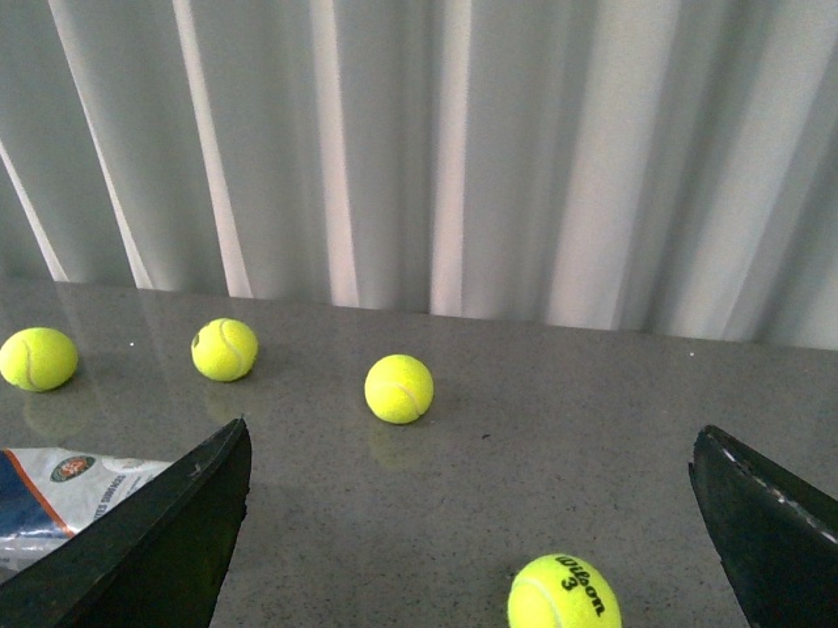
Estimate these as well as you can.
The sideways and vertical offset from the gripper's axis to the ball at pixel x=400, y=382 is 2.8 centimeters to the left and 22.9 centimeters down.
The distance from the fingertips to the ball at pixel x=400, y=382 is 39.7 centimeters.
